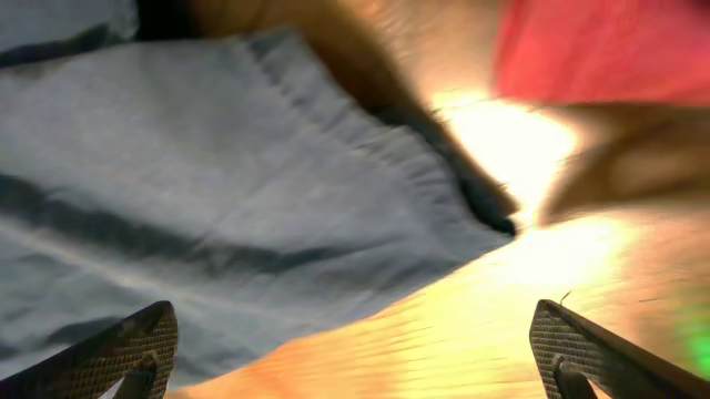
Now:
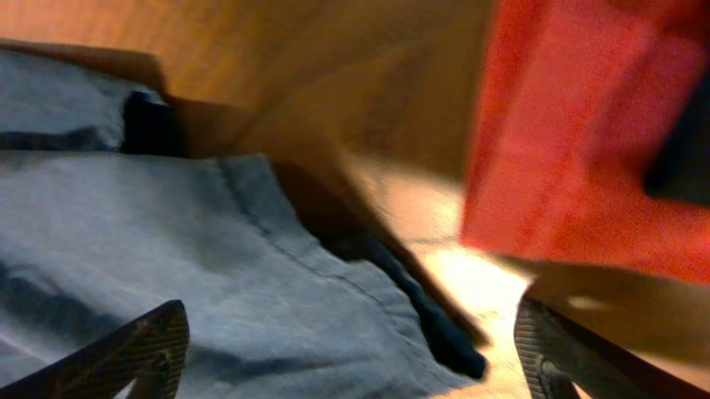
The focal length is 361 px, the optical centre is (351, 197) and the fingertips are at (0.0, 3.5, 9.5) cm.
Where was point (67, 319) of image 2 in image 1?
[110, 232]
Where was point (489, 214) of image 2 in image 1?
[532, 51]
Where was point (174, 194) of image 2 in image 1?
[200, 77]
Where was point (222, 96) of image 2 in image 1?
out of view
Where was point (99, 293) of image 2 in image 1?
[135, 205]
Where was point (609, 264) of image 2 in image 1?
[656, 98]
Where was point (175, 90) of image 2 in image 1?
out of view
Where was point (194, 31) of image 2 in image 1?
out of view
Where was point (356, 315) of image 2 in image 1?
[388, 192]
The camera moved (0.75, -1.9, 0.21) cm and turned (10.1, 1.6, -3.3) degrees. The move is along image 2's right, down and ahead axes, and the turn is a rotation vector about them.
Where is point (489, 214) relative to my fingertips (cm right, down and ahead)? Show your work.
Match in image 1: (532, 51)
Lens distortion: small
With the camera's turn undone = (532, 51) rotated by (-10.1, -1.6, 3.3) degrees = (517, 132)
Disparity in y = 132 - 214 = -82 px
Pixels from centre = 132 - 197 = -65 px
Depth = (focal length * move down - pixels from centre * move ahead) / disparity = (361 * (-1.9) - (-65) * 0.21) / (-82) = (-685.9 - (-13.65)) / (-82) = -672.25 / (-82) = 8.2 cm
Right of the camera = (x - centre x) * depth / focal length = (489 - 351) * 8.2 / 361 = 3.1 cm
Down from the camera = (y - centre y) * depth / focal length = (214 - 197) * 8.2 / 361 = 0.4 cm
Offset = (right, down, depth) - fingertips = (3.1, 0.4, 8.2) - (0.0, 3.5, 9.5) = (3.1, -3.1, -1.3) cm
Is that point where the fingertips would close? no
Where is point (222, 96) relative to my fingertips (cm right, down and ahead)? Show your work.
Match in image 1: out of view, so can't triangulate
Estimated depth ~ 10.2 cm
Right of the camera = (x - centre x) * depth / focal length = (222 - 351) * 10.2 / 361 = -3.6 cm
Down from the camera = (y - centre y) * depth / focal length = (96 - 197) * 10.2 / 361 = -2.9 cm
Offset = (right, down, depth) - fingertips = (-3.6, -2.9, 10.2) - (0.0, 3.5, 9.5) = (-3.6, -6.4, 0.7) cm
Is that point where the fingertips would close? no
